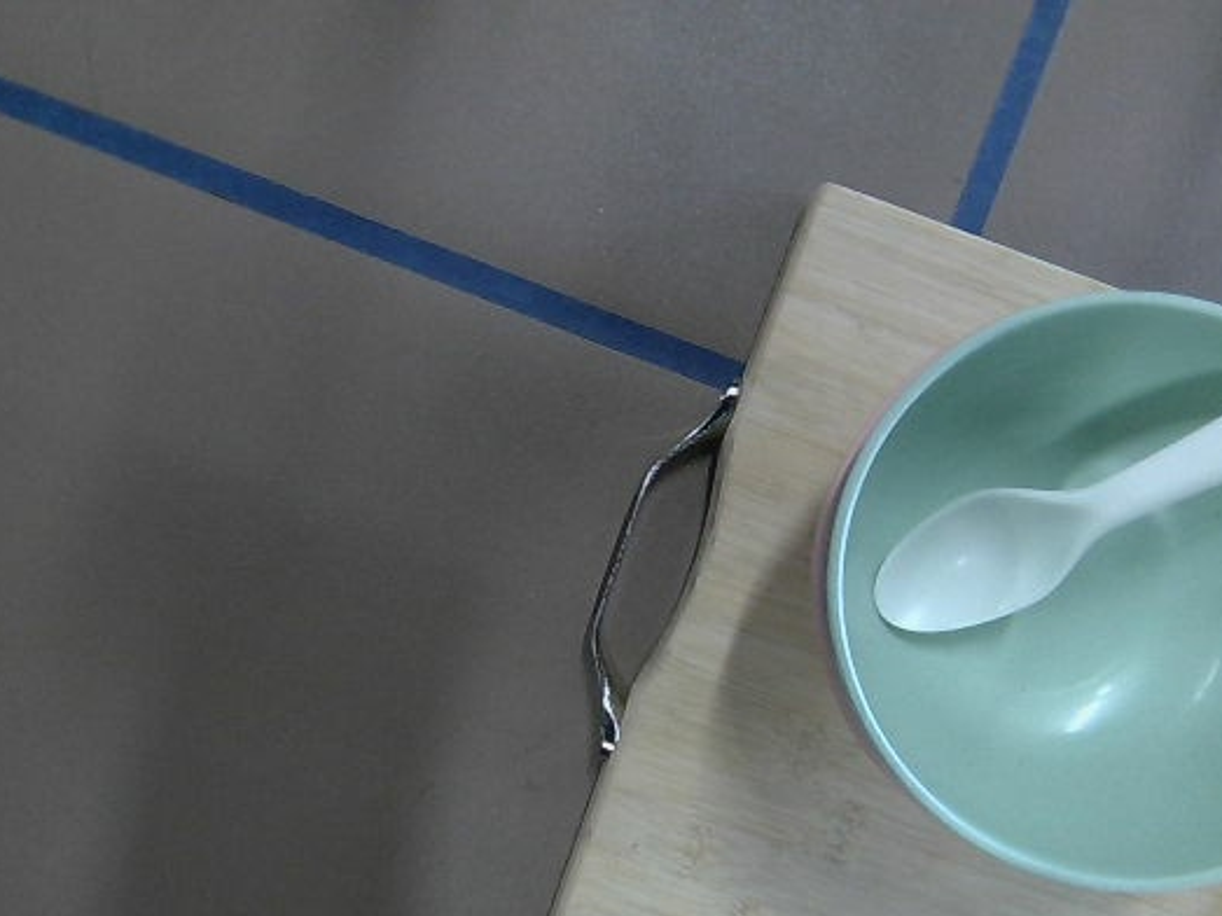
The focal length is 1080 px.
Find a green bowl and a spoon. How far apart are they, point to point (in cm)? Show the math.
Green bowl: at (1127, 737), depth ≈ 28.5 cm
Spoon: at (991, 554), depth ≈ 28.1 cm
Difference across the image ≈ 6.1 cm
Depth difference = 28.5 - 28.1 = 0.4 cm
Straight-line distance = √(difference across the image² + depth difference²) = √(6.1² + 0.4²) = 6.1 cm
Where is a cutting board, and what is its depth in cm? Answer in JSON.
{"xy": [758, 877], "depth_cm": 31.7}
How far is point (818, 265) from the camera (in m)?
0.31
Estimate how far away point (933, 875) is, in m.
0.32
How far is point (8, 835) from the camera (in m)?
0.32
